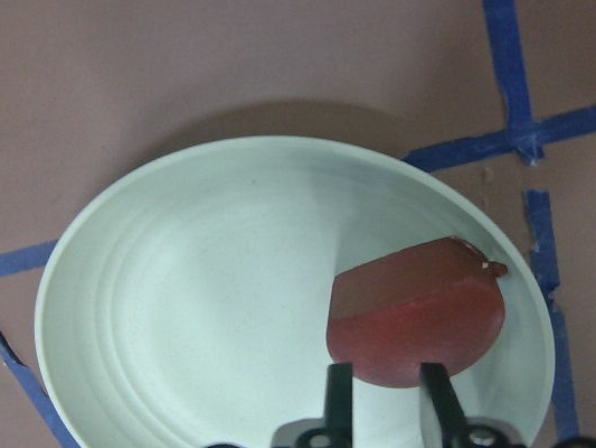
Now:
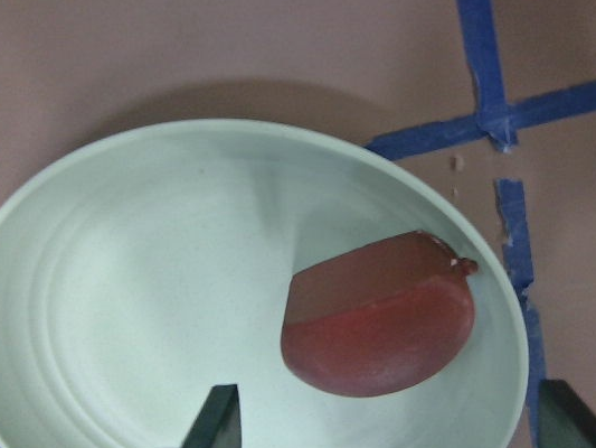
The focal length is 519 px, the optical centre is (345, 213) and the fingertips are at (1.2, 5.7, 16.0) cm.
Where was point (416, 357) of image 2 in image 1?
[451, 351]
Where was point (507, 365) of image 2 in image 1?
[534, 363]
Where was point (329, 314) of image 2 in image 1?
[371, 310]
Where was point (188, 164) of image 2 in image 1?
[242, 175]
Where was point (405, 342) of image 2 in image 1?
[441, 337]
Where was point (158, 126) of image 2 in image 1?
[219, 142]
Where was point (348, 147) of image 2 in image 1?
[387, 160]
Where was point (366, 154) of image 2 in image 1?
[403, 166]
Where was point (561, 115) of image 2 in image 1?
[585, 132]
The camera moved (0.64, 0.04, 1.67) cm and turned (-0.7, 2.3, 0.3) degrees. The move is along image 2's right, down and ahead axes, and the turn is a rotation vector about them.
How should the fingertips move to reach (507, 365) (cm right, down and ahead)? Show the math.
Match in image 1: (534, 363)
Lens distortion: small
With the camera's turn undone = (534, 363) rotated by (0.7, -2.3, -0.3) degrees = (511, 353)
Parallax in y = 353 - 365 = -12 px
Pixels from centre = 353 - 213 = 140 px
Depth = (focal length * move down - pixels from centre * move ahead) / parallax = (519 * 0.04 - 140 * 1.67) / (-12) = (20.76 - 233.8) / (-12) = -213.04 / (-12) = 17.8 cm
Right of the camera = (x - centre x) * depth / focal length = (507 - 345) * 17.8 / 519 = 5.6 cm
Down from the camera = (y - centre y) * depth / focal length = (365 - 213) * 17.8 / 519 = 5.2 cm
Offset = (right, down, depth) - fingertips = (5.6, 5.2, 17.8) - (1.2, 5.7, 16.0) = (4.4, -0.5, 1.8) cm
Between the fingers? no
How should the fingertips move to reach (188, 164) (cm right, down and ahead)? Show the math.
Match in image 1: (242, 175)
Lens distortion: small
With the camera's turn undone = (242, 175) rotated by (0.7, -2.3, -0.3) degrees = (220, 169)
Parallax in x = 220 - 188 = 32 px
Pixels from centre = 220 - 345 = -125 px
Depth = (focal length * move right - pixels from centre * move ahead) / parallax = (519 * 0.64 - (-125) * 1.67) / 32 = (332.16 - (-208.75)) / 32 = 540.91 / 32 = 16.9 cm
Right of the camera = (x - centre x) * depth / focal length = (188 - 345) * 16.9 / 519 = -5.1 cm
Down from the camera = (y - centre y) * depth / focal length = (164 - 213) * 16.9 / 519 = -1.6 cm
Offset = (right, down, depth) - fingertips = (-5.1, -1.6, 16.9) - (1.2, 5.7, 16.0) = (-6.3, -7.3, 0.9) cm
Between the fingers? no
